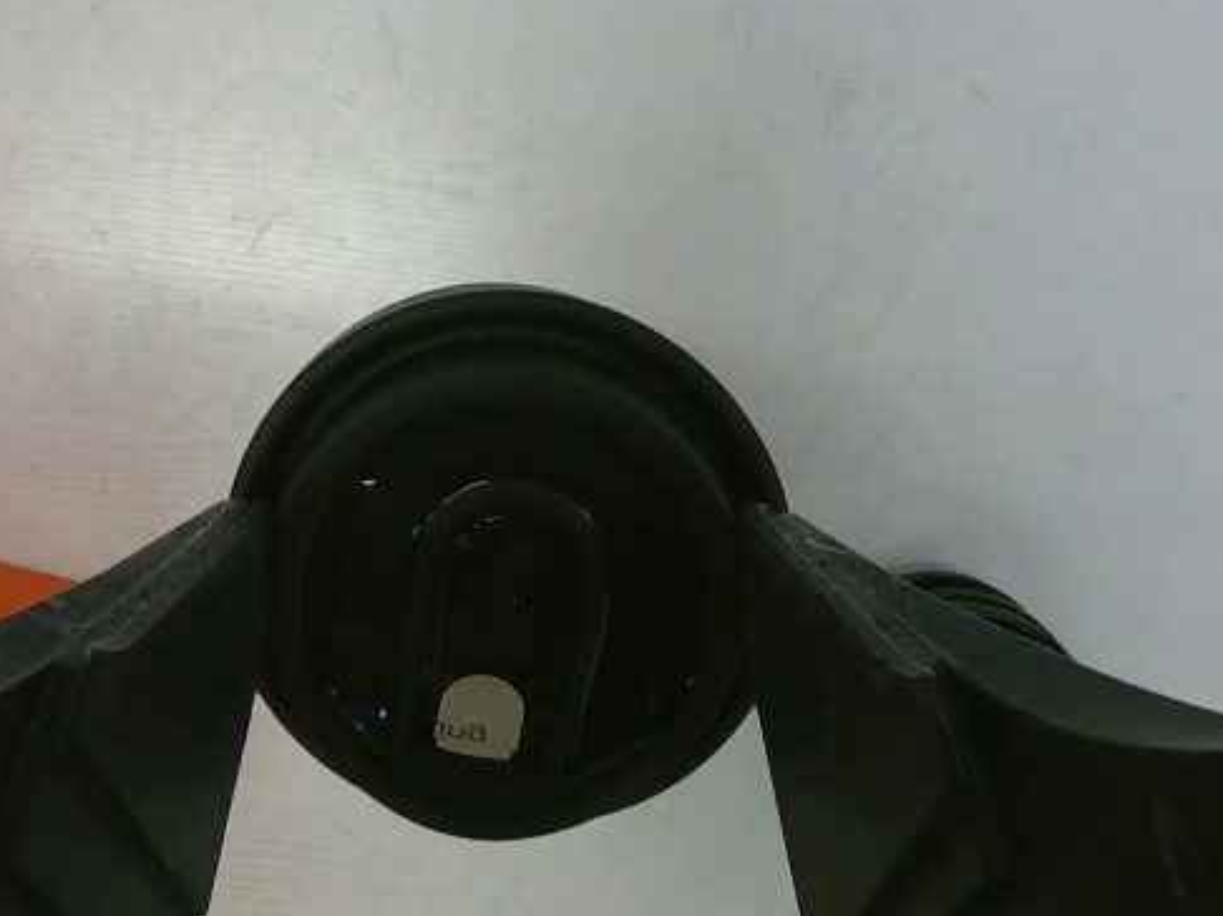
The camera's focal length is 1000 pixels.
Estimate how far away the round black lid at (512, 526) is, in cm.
14.9
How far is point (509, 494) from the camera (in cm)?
13.7
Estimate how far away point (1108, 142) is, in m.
0.375
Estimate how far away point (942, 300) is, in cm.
37.6
